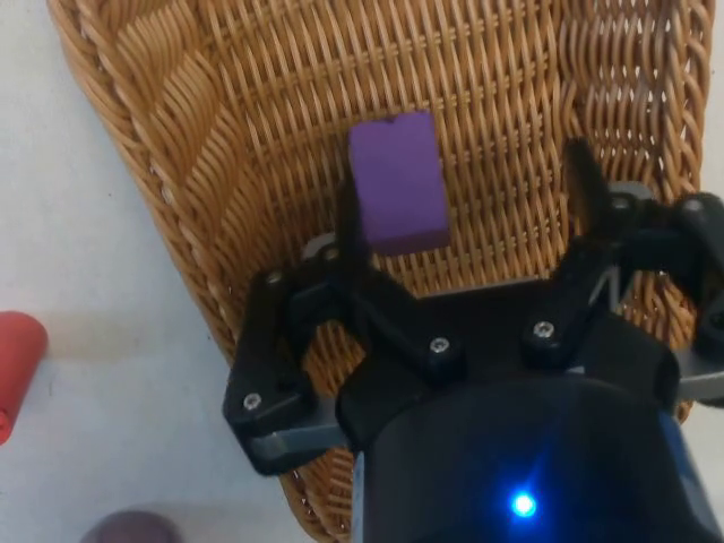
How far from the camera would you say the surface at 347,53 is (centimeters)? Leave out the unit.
26.6
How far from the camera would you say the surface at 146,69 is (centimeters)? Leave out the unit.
21.7
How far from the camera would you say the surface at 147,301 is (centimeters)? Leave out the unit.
33.1
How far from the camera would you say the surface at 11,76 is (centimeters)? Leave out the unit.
26.7
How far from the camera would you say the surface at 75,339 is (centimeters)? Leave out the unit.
33.8
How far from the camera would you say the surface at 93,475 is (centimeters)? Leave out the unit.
38.9
